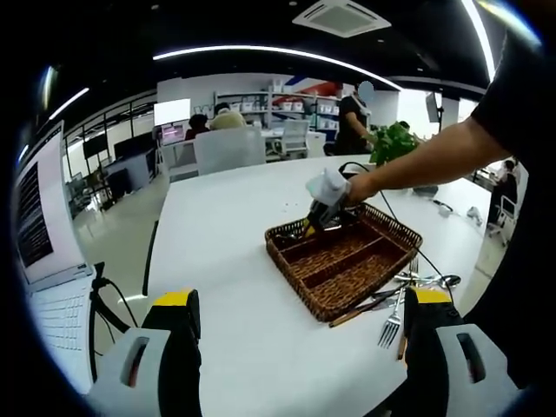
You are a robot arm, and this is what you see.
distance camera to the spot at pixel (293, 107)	5.4 m
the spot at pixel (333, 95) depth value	5.5 m
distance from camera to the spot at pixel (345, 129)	1.7 m
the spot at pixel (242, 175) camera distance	1.0 m
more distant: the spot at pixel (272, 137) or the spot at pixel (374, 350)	the spot at pixel (272, 137)
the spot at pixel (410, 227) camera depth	0.5 m
